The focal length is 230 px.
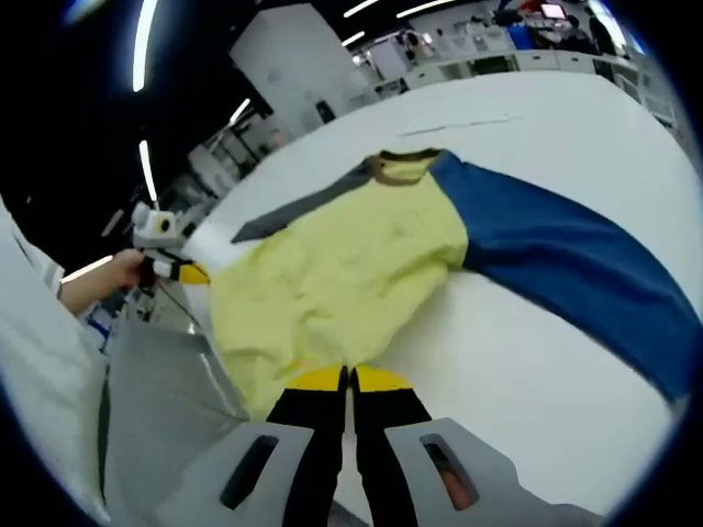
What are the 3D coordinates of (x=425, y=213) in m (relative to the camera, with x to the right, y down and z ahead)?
(0.087, -0.056, 0.249)

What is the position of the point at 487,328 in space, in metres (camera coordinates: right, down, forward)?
(0.102, 0.048, 0.145)

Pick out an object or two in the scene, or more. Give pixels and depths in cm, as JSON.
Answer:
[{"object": "collar", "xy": [401, 166], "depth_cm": 35.4}]

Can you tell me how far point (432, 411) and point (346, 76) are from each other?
3.40 m

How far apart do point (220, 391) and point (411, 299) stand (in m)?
0.29

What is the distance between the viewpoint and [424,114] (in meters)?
0.51

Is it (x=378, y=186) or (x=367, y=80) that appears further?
(x=367, y=80)

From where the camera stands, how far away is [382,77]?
1.92 meters

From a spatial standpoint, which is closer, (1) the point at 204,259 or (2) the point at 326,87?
(1) the point at 204,259

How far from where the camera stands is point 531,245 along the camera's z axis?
0.487 ft

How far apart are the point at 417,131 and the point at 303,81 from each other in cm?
287.7

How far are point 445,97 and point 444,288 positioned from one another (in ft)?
2.27

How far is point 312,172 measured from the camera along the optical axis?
2.058 ft

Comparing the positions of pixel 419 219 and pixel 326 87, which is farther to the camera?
pixel 326 87

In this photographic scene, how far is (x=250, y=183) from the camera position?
1.25 meters

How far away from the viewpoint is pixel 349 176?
0.42 m

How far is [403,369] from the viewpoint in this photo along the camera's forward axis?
0.16 metres

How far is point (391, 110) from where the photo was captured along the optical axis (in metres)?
0.71
